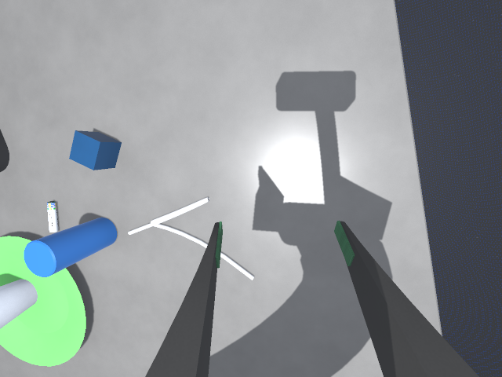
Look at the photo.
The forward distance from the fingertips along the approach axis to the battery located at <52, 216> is sixteen centimetres.
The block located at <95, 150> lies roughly twenty-six centimetres from the fingertips.
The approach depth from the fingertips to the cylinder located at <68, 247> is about nine centimetres.
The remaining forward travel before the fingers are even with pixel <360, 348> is two centimetres.
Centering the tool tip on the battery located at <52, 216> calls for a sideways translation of twenty-nine centimetres left.
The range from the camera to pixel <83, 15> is thirty centimetres.
